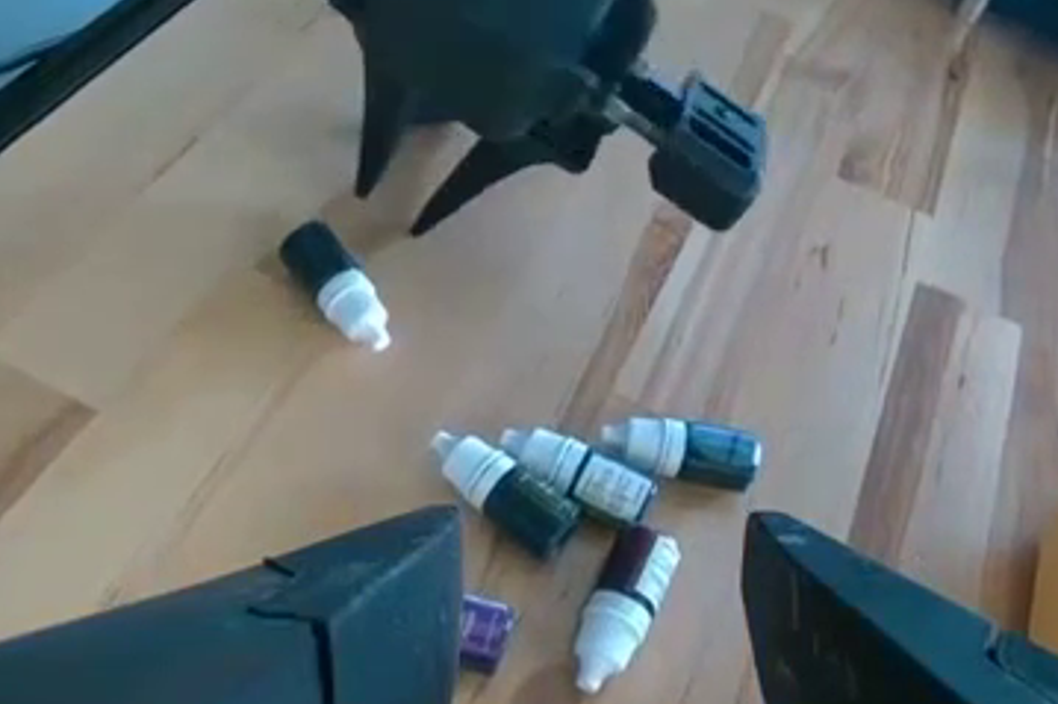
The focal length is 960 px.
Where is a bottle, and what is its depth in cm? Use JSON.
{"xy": [596, 481], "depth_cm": 27.9}
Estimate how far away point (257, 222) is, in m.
0.334
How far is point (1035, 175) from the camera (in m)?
0.425
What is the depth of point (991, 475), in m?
0.326
